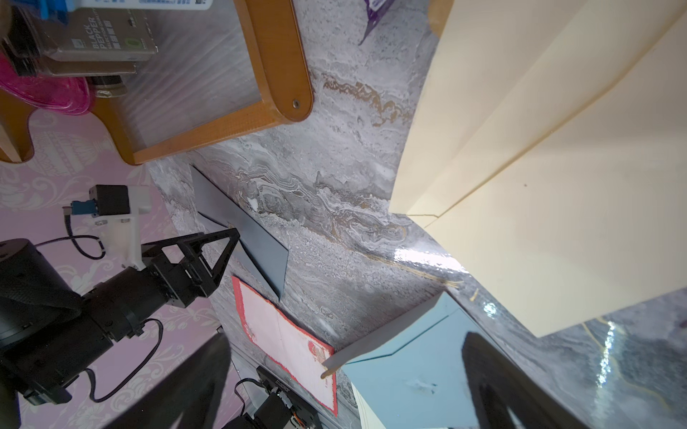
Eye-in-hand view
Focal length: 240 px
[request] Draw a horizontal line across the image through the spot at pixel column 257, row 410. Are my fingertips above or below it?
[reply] In the image, the fingertips are above the spot at pixel column 257, row 410.
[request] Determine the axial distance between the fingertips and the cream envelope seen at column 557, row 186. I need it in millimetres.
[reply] 51 mm ahead.
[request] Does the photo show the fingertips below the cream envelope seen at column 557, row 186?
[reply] Yes.
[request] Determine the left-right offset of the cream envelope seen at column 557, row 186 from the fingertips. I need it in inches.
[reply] Close to 4.2 in to the right.
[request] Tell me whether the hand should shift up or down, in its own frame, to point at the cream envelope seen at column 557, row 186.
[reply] It's up.
